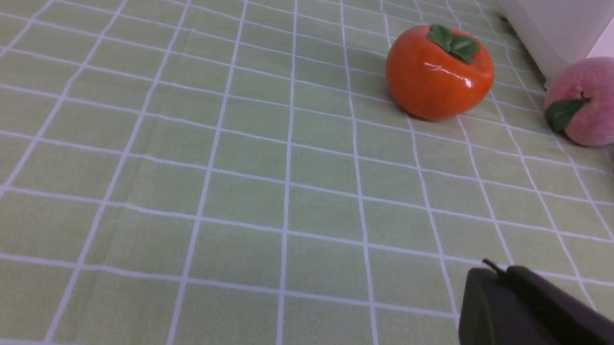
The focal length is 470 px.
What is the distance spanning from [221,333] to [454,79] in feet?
0.783

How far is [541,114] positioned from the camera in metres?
0.433

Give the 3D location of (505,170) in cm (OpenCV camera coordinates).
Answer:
(14.7, -0.1, 35.0)

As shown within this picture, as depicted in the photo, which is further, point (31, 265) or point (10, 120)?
point (10, 120)

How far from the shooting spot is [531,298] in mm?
98

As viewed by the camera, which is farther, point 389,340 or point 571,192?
point 571,192

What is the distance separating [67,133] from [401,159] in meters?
0.210

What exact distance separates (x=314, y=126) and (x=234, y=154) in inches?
2.70

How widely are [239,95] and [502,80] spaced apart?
0.893 ft

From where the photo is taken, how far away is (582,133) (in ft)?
1.277

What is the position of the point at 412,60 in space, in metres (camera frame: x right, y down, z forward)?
(0.076, -0.081, 0.342)

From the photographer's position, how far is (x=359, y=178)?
303mm

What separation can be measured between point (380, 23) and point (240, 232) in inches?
12.63

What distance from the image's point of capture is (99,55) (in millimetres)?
329

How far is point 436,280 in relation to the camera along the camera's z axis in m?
0.256

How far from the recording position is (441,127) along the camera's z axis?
37.2 centimetres

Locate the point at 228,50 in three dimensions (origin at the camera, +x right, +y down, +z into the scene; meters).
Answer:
(-0.062, -0.097, 0.377)

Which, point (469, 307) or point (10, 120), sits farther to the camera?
point (10, 120)

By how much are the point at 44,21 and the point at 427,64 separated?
27.4 cm

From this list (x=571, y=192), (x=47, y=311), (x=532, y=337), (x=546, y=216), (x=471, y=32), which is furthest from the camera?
(x=471, y=32)

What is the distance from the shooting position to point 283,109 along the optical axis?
33.8 centimetres

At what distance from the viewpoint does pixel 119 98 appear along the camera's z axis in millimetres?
301

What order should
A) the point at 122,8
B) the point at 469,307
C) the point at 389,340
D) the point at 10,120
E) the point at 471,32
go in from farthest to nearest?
1. the point at 471,32
2. the point at 122,8
3. the point at 10,120
4. the point at 389,340
5. the point at 469,307
